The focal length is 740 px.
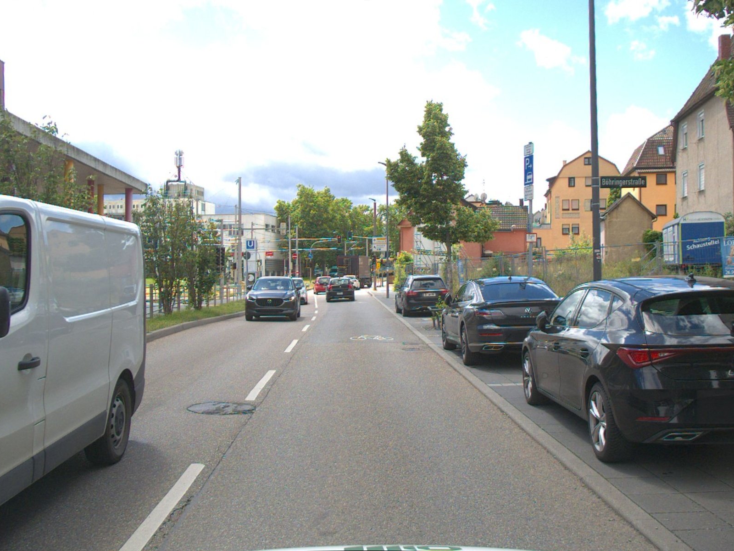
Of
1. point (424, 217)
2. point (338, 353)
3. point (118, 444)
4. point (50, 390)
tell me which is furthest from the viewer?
point (424, 217)

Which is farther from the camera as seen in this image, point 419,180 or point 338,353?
point 419,180

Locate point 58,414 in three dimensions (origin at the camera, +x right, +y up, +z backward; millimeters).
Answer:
(-1924, -827, -4622)

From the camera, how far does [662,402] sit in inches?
213

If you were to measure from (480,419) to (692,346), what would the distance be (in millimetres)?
3106

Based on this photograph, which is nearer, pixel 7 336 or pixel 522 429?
pixel 7 336

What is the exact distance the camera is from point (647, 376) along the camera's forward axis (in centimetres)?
555

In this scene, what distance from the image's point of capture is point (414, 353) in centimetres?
1479

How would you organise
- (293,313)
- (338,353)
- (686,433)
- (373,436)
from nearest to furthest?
1. (686,433)
2. (373,436)
3. (338,353)
4. (293,313)

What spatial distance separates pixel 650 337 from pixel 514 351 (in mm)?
6206

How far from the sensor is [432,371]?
12030mm

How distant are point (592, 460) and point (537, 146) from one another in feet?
36.1

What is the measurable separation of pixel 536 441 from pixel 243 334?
12750 mm

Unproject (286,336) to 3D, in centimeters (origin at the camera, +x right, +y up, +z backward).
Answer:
(-202, -146, -1864)

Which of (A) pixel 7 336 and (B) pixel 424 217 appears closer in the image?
(A) pixel 7 336

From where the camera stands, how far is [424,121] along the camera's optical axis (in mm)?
20897

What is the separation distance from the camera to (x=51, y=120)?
42.1ft

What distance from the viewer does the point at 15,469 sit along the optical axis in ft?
13.0

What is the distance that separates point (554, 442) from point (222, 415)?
12.0ft

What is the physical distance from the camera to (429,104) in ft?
68.2

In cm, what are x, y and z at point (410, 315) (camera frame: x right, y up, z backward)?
(160, -139, -2705)

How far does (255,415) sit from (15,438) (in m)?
4.50

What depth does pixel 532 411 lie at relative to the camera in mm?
8486
